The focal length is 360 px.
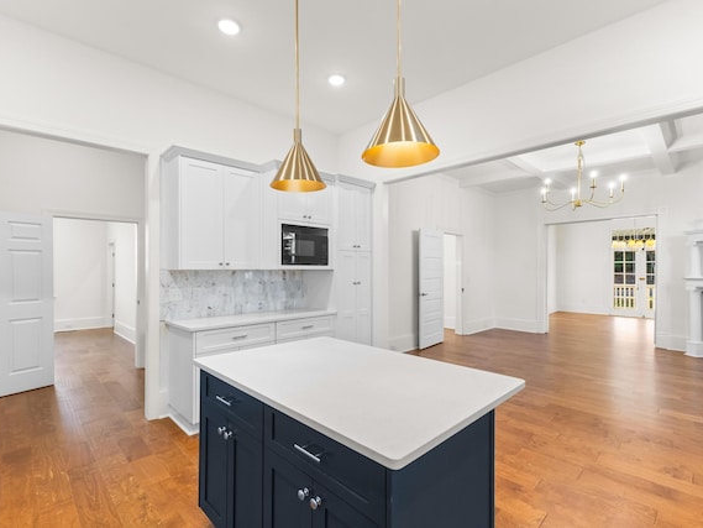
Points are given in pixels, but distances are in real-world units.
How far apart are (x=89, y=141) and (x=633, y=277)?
12.5 meters

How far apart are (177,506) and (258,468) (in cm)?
104

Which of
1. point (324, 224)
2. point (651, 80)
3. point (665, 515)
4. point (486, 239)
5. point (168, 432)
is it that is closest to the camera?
point (665, 515)

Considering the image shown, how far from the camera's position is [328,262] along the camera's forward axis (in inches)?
156

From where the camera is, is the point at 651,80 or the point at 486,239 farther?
the point at 486,239

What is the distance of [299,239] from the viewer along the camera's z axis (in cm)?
374

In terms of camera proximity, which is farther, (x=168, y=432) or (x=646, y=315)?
(x=646, y=315)

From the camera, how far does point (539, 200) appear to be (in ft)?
24.9

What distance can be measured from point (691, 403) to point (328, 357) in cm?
400

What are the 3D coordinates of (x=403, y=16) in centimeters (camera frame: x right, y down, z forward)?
(36, -173, 255)

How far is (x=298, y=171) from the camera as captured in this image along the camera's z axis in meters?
1.85

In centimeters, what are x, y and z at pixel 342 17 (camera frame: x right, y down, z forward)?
(-6, -173, 257)

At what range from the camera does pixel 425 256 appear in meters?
6.07

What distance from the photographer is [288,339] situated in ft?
11.5

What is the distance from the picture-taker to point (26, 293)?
392 cm

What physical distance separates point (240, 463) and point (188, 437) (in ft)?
5.39

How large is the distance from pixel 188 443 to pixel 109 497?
2.29 feet

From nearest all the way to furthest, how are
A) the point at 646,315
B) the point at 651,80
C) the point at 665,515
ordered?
the point at 665,515, the point at 651,80, the point at 646,315

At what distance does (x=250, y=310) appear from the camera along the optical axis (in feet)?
12.6

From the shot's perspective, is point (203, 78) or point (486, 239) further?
point (486, 239)

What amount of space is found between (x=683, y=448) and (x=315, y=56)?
13.7ft

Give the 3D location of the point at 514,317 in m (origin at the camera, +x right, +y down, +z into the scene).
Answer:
(3.51, 1.15, 7.88)

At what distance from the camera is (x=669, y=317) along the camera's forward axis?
6.08 m
